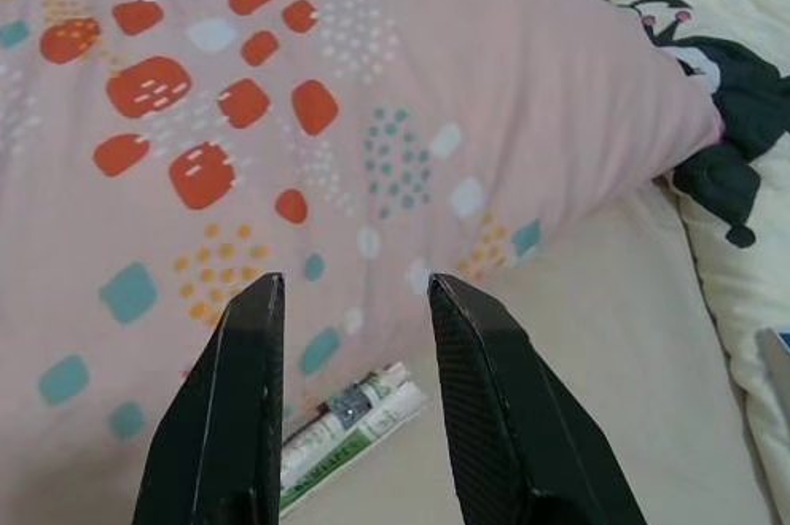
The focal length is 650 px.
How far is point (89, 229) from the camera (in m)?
0.320
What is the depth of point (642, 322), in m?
0.469
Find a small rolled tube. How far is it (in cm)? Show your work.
Location: (354, 428)
Edges: (323, 413), (356, 457)
Apparent size = √((356 − 323)² + (457 − 413)²) = 55 px
Physical size ≈ 3.5 cm
Depth = focal length × physical size / apparent size = 650 × 3.5 / 55 = 41.4 cm
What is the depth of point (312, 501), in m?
0.378
